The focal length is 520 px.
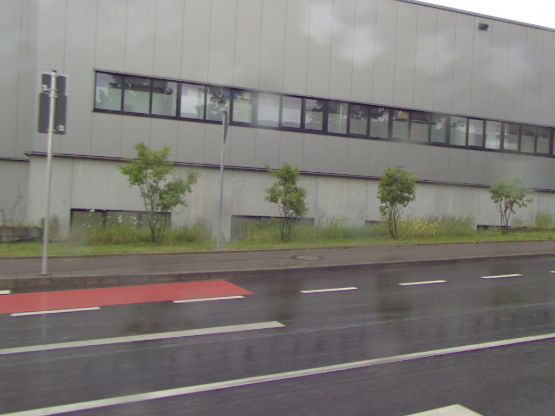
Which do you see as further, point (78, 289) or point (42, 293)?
point (78, 289)

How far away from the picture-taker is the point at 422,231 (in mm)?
17981

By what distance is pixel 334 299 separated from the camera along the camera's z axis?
2159 centimetres

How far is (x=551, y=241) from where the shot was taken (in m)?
15.2

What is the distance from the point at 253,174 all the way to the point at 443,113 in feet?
30.2

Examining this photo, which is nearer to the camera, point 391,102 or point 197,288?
point 197,288

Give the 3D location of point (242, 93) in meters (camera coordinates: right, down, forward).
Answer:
(-1.37, -4.29, 20.36)

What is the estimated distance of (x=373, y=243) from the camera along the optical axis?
520 inches

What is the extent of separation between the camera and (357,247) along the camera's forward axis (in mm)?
12286

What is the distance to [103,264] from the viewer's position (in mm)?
9419

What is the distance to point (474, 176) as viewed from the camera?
78.4 feet

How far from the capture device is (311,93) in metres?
21.0

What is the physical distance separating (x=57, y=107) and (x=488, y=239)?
1187cm

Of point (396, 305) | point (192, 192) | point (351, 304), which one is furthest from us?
point (351, 304)

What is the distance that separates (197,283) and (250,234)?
741cm

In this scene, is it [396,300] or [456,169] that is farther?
[456,169]

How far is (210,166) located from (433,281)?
12.3 metres

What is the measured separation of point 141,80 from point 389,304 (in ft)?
40.2

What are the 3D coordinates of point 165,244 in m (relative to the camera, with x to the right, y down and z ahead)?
(-2.58, 0.80, 12.11)

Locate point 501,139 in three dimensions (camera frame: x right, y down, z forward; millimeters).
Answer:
(10617, -3128, 24803)

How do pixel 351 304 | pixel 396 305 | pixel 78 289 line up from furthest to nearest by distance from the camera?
pixel 351 304
pixel 396 305
pixel 78 289

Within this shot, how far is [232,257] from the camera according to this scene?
10.5 meters

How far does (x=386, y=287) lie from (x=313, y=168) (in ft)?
21.0
